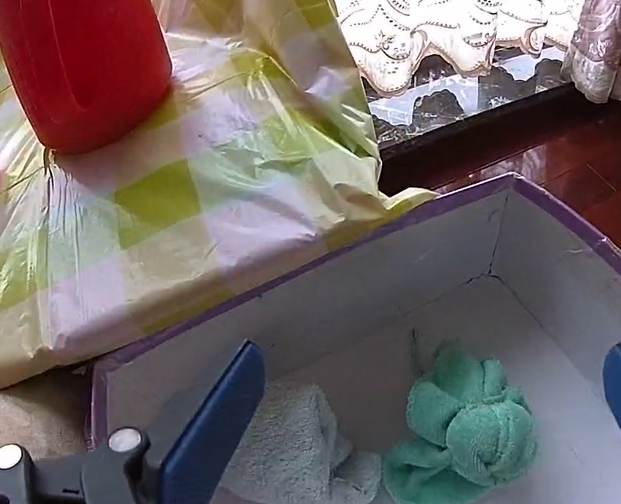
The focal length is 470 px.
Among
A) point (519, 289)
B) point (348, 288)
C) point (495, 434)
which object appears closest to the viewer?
point (495, 434)

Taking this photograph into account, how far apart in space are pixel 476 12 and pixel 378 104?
34.3 centimetres

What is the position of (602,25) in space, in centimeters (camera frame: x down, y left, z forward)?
(-54.3, -66.4, 85.9)

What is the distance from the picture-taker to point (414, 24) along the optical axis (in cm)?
93.2

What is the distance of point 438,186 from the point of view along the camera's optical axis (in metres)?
1.080

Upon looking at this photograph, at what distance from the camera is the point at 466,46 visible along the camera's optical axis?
3.224 ft

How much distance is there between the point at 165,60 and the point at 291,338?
239 mm

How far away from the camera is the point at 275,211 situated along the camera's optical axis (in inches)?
10.11

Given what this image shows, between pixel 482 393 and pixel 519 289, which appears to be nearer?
pixel 482 393

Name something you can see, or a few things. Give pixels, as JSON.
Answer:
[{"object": "box", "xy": [309, 275]}]

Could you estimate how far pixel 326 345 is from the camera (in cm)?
33.9

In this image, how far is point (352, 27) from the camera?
0.898 meters

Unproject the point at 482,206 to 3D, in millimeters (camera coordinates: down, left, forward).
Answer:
(-30, -111, 289)

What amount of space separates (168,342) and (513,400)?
0.686 ft

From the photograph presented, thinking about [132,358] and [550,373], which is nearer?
[132,358]

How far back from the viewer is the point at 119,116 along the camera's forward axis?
1.063 feet

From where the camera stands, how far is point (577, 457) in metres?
0.263

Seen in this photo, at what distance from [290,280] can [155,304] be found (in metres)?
0.080
